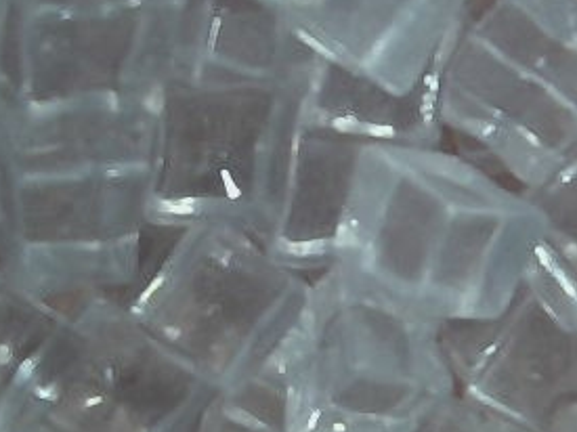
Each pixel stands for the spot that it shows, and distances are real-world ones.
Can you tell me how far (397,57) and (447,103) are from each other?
16 mm

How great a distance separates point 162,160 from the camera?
0.15m

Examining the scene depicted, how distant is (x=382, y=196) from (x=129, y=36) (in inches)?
1.82

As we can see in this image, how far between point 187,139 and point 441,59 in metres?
0.04

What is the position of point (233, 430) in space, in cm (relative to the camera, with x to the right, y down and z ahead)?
(-0.9, 3.6, 16.0)

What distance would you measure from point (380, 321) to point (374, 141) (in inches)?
1.16

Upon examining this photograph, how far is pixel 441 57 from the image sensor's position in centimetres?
15.2

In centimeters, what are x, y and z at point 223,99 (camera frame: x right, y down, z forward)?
(-1.0, -1.8, 15.2)

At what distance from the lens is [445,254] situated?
6.06 inches

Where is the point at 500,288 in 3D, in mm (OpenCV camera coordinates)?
(35, 12, 158)

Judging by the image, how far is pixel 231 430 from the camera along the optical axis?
160 mm

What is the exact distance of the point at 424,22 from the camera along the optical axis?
0.15 metres

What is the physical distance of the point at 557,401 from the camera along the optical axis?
0.552 ft

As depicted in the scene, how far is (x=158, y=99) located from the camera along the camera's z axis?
0.15 meters

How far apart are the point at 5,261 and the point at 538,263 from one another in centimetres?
8.6

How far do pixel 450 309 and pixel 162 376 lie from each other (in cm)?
4.8

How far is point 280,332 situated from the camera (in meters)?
0.16

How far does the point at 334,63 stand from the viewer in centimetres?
14.9
